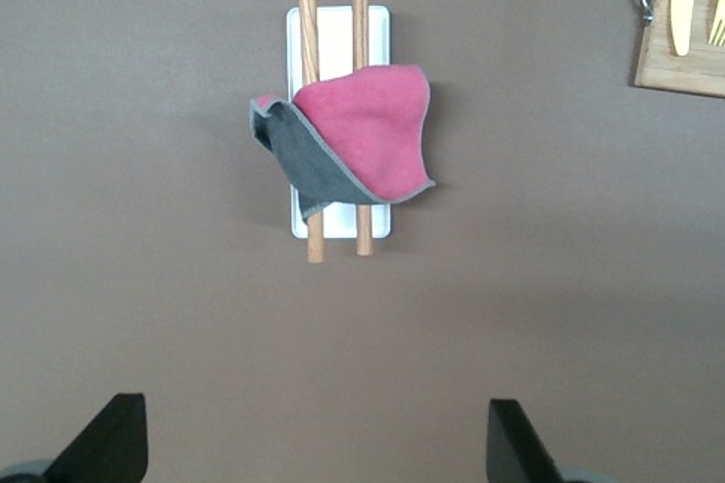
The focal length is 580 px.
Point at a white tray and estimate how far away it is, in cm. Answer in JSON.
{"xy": [332, 17], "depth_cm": 60.0}
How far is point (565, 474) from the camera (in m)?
0.66
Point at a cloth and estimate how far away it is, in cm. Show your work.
Position in the image: (346, 138)
Edge pixels: (279, 163), (422, 123)
Size in the image = √((422 − 279)² + (163 − 123)²) = 148 px
Actual size ≈ 14.0 cm
Distance = focal length × actual size / size in the image = 580 × 14.0 / 148 = 54.9 cm
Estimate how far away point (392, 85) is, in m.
0.51
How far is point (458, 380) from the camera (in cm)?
64.9
